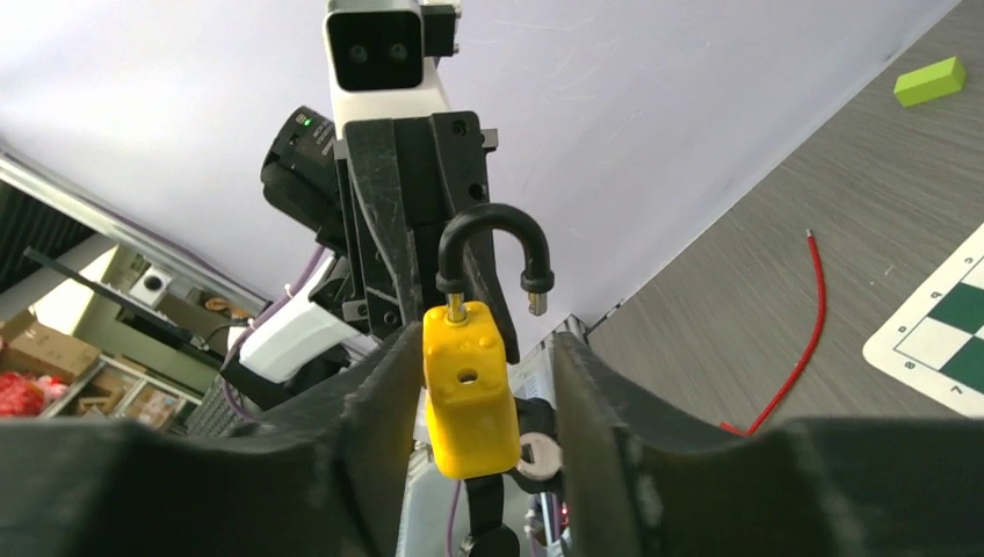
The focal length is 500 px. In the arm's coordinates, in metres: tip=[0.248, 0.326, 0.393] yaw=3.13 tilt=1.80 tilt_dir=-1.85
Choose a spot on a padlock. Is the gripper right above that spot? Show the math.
Padlock: at (470, 389)
Going straight down, the gripper lands at: (494, 343)
Error right in the picture ≈ -0.010 m
Error up in the picture ≈ -0.012 m
Picture right, in the arm's axes = (cos(yaw), sin(yaw)) = (cos(3.13), sin(3.13)) = (-1.000, 0.012)
Picture up, in the arm's axes = (-sin(yaw), cos(yaw)) = (-0.012, -1.000)
Move = error right · picture right + error up · picture up = -0.010 · (-1.000, 0.012) + (-0.012) · (-0.012, -1.000) = (0.010, 0.012) m
Target = tip + move = (0.248, 0.326) + (0.010, 0.012) = (0.258, 0.338) m
Distance to move = √(0.010² + 0.012²) = 0.016 m
Lined up (within 0.02 m)? 0.016 < 0.02, so yes
